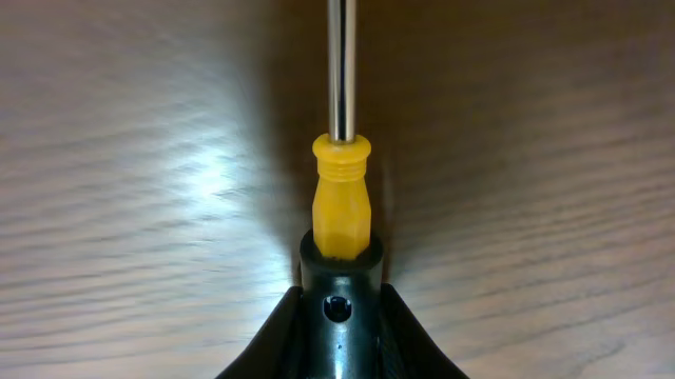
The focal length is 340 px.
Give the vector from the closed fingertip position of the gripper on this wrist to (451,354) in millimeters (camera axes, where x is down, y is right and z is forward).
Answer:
(21, 39, 19)

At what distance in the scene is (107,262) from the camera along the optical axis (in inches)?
3.61

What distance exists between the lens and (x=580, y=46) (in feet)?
0.21

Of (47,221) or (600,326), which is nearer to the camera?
(47,221)

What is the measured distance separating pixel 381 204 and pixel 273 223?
0.088 ft

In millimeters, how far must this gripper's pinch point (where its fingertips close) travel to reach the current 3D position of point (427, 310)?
29

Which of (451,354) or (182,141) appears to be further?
(451,354)

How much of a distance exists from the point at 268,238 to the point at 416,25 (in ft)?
0.19

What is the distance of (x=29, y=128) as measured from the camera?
0.235ft

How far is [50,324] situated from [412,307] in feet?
0.37

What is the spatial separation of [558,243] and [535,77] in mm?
47

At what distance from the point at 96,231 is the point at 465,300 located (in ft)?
0.34

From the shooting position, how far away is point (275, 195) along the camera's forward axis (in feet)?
0.26

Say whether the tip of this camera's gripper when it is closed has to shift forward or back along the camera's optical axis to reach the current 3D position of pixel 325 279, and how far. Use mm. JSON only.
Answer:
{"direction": "back", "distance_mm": 24}

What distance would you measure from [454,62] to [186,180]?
0.06 m

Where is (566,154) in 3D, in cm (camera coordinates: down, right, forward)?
(-0.7, 5.1, 7.5)

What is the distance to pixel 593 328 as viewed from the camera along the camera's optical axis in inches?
4.20

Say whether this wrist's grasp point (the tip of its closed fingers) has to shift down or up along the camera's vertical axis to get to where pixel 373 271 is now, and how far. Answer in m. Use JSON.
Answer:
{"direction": "up", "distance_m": 0.018}

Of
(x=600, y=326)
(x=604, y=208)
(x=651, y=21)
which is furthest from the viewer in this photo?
(x=600, y=326)

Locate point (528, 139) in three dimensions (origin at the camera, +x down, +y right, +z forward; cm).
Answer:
(-1.0, 4.2, 7.3)

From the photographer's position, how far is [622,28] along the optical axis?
0.203ft

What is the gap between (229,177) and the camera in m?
0.08

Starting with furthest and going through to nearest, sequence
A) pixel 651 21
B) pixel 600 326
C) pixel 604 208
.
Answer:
pixel 600 326
pixel 604 208
pixel 651 21

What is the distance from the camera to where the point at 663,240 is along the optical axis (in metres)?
0.09

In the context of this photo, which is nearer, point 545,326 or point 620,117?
point 620,117

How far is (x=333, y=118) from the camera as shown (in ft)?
0.21

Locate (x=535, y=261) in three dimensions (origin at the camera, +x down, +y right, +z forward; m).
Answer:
(0.020, 0.054, 0.092)
